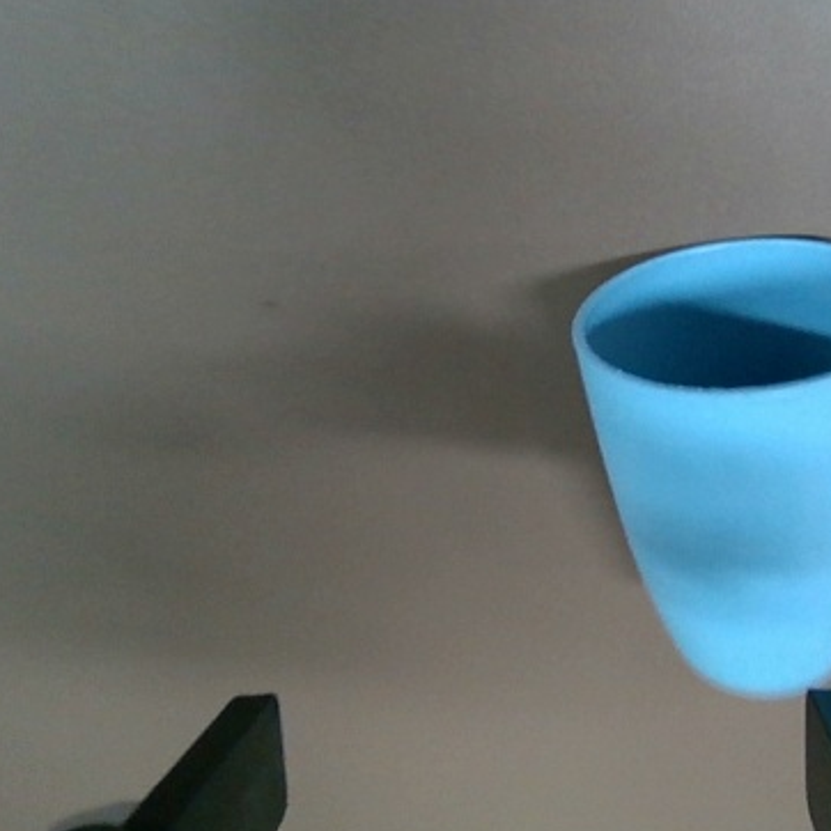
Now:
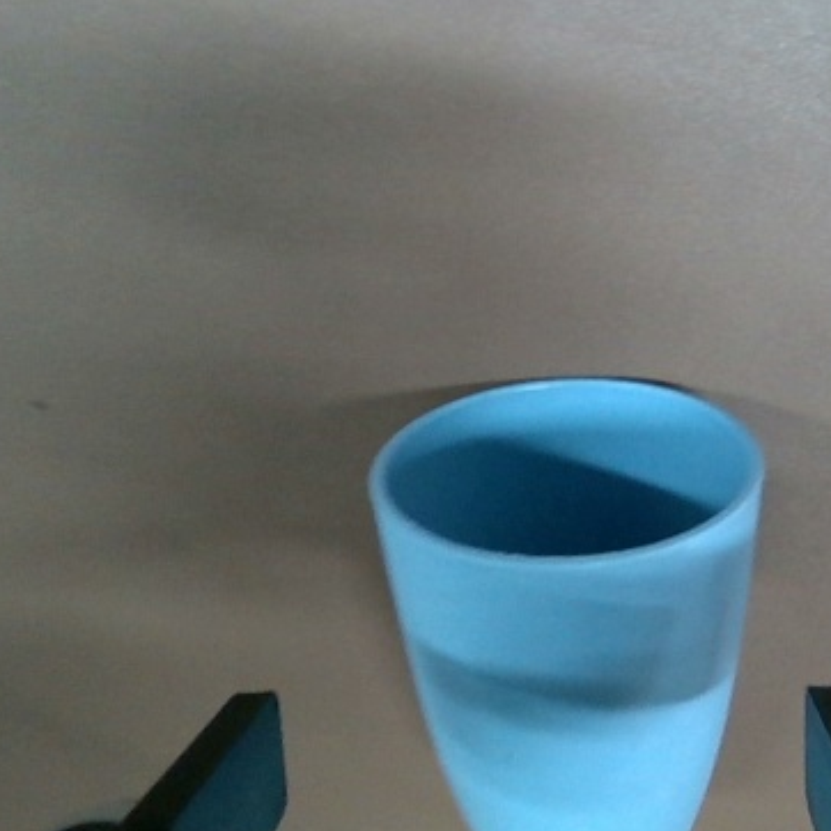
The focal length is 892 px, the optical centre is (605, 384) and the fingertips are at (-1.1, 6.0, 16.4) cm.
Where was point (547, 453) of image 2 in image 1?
[722, 310]
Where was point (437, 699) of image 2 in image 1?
[638, 525]
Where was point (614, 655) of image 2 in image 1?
[786, 474]
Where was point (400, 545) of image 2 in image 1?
[600, 386]
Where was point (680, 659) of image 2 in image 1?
out of view
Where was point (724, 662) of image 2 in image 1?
out of view
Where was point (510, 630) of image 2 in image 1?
[694, 451]
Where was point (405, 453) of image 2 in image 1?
[600, 315]
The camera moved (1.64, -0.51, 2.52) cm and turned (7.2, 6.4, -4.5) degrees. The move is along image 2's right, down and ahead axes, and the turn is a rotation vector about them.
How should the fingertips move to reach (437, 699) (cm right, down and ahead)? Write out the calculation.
In image 1: (638, 525)
Lens distortion: small
Without the rotation = (638, 525) rotated by (-7.2, -6.4, 4.5) degrees = (522, 642)
Disparity in x = 522 − 437 = 85 px
Pixels from centre = 522 − 605 = -83 px
Depth = (focal length × move right − pixels from centre × move ahead) / disparity = (892 × 1.64 − (-83) × 2.52) / 85 = (1462.88 − (-209.16)) / 85 = 1672.04 / 85 = 19.7 cm
Right of the camera = (x − centre x) × depth / focal length = (437 − 605) × 19.7 / 892 = -3.7 cm
Down from the camera = (y − centre y) × depth / focal length = (699 − 384) × 19.7 / 892 = 7.0 cm
Offset = (right, down, depth) − fingertips = (-3.7, 7.0, 19.7) − (-1.1, 6.0, 16.4) = (-2.6, 1.0, 3.3) cm
Between the fingers? no
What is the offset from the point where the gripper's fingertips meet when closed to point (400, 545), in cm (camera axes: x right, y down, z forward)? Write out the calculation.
In image 1: (600, 386)
Lens distortion: small
Without the rotation = (600, 386) rotated by (-7.2, -6.4, 4.5) degrees = (495, 495)
Disparity in x = 495 − 400 = 95 px
Pixels from centre = 495 − 605 = -110 px
Depth = (focal length × move right − pixels from centre × move ahead) / disparity = (892 × 1.64 − (-110) × 2.52) / 95 = (1462.88 − (-277.2)) / 95 = 1740.08 / 95 = 18.3 cm
Right of the camera = (x − centre x) × depth / focal length = (400 − 605) × 18.3 / 892 = -4.2 cm
Down from the camera = (y − centre y) × depth / focal length = (545 − 384) × 18.3 / 892 = 3.3 cm
Offset = (right, down, depth) − fingertips = (-4.2, 3.3, 18.3) − (-1.1, 6.0, 16.4) = (-3.1, -2.7, 1.9) cm
Between the fingers? no
